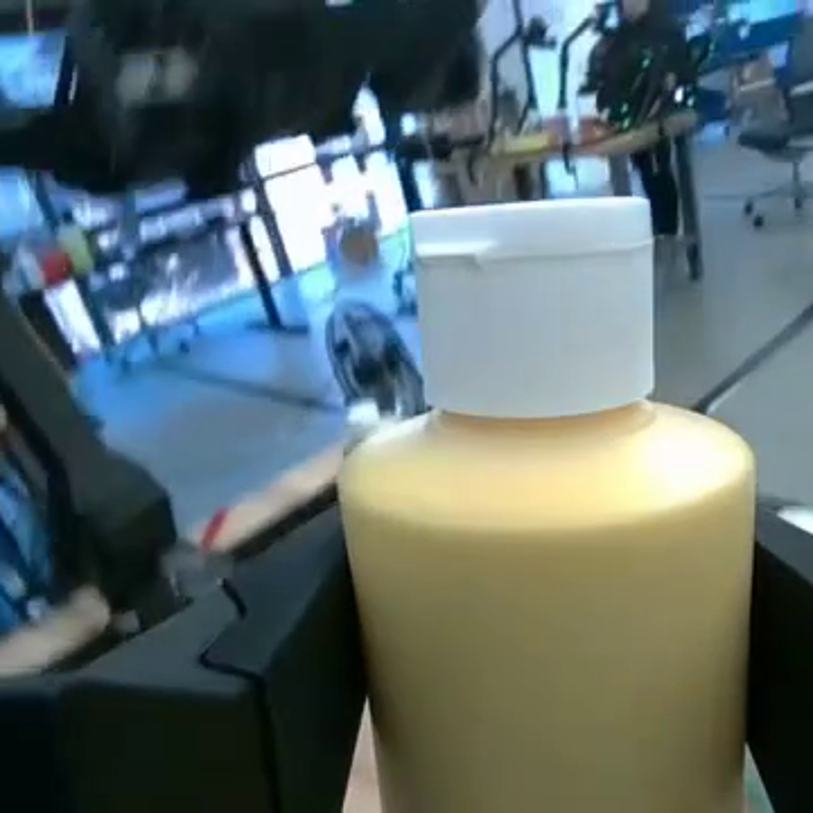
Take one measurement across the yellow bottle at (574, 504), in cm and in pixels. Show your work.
Real size ≈ 4.3 cm
Endpoints: (339, 504), (753, 504)
Size in the image = 753 - 339 = 414 px
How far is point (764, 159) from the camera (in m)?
4.887
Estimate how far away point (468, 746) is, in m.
0.074
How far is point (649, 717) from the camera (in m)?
0.073
